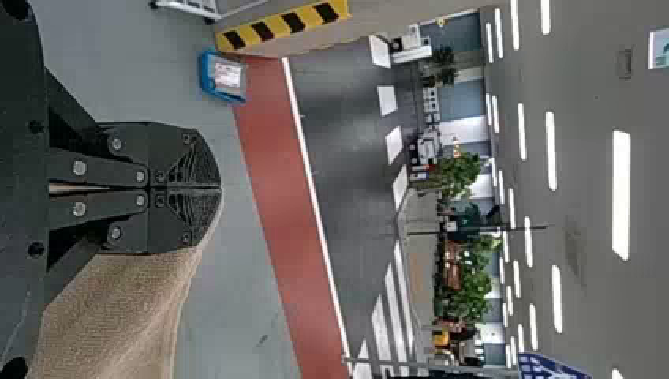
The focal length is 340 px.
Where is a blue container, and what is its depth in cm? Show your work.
Position in the image: (209, 76)
Edges: (201, 75), (243, 75)
Apparent size = 243 - 201 = 42 px
Actual size ≈ 22.8 cm
Distance = focal length × actual size / apparent size = 340 × 22.8 / 42 = 184.6 cm
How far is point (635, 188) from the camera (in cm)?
303.8
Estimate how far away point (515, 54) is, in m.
7.514
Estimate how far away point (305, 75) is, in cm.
322.7
